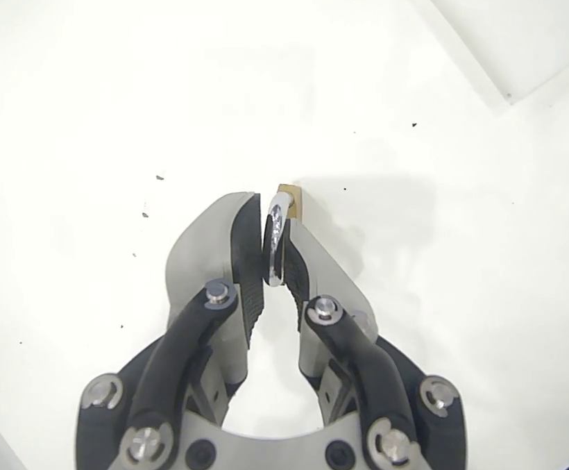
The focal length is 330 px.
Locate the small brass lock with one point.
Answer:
(291, 199)

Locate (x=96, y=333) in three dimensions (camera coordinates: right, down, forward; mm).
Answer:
(-121, 64, 209)

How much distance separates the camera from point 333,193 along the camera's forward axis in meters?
0.170

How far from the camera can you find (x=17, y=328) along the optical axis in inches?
8.74

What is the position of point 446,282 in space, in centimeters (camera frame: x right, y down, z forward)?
(8.0, 2.4, 16.4)

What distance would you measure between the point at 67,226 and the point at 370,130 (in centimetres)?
19.0

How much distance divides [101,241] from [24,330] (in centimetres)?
9.5

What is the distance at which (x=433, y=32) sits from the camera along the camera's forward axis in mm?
151

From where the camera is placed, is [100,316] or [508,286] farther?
[100,316]

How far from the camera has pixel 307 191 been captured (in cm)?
17.2

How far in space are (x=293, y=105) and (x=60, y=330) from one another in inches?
8.17

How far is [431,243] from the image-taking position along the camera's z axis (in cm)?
16.3

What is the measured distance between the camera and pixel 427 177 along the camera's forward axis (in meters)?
0.160

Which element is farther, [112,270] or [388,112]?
[112,270]

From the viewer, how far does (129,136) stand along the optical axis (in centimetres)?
18.8

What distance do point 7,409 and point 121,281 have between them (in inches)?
6.00

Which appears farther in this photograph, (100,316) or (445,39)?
(100,316)

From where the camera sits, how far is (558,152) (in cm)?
14.7
